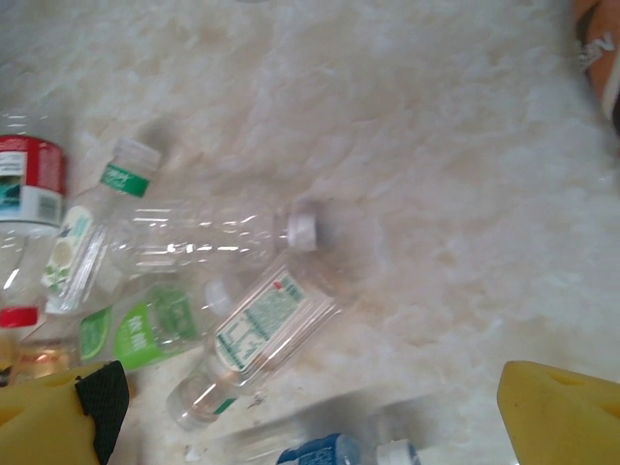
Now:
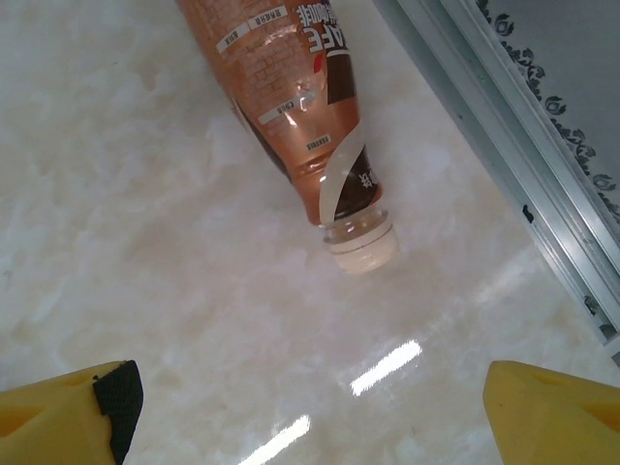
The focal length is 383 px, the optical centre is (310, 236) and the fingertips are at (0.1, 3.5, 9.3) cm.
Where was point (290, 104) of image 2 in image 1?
out of view
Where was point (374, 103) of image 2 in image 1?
out of view
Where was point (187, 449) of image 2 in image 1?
[444, 314]
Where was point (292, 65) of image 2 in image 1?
out of view
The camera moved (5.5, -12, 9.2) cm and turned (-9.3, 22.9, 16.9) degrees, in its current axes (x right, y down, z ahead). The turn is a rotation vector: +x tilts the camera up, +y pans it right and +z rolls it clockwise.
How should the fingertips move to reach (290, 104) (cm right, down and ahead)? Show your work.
Same point in image 1: out of view, so can't triangulate
Depth ≈ 15.2 cm
Right of the camera = (x − centre x) × depth / focal length = (290 − 310) × 15.2 / 383 = -0.8 cm
Down from the camera = (y − centre y) × depth / focal length = (104 − 236) × 15.2 / 383 = -5.2 cm
From the fingertips = (right, down, depth) − fingertips = (-0.8, -5.2, 15.2) − (0.1, 3.5, 9.3) = (-0.9, -8.7, 5.9) cm
Is that point where the fingertips would close? no
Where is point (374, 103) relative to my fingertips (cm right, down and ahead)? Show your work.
Same point in image 1: out of view, so can't triangulate
Depth ≈ 19.9 cm
Right of the camera = (x − centre x) × depth / focal length = (374 − 310) × 19.9 / 383 = 3.3 cm
Down from the camera = (y − centre y) × depth / focal length = (103 − 236) × 19.9 / 383 = -6.9 cm
From the fingertips = (right, down, depth) − fingertips = (3.3, -6.9, 19.9) − (0.1, 3.5, 9.3) = (3.2, -10.4, 10.6) cm
Is that point where the fingertips would close? no
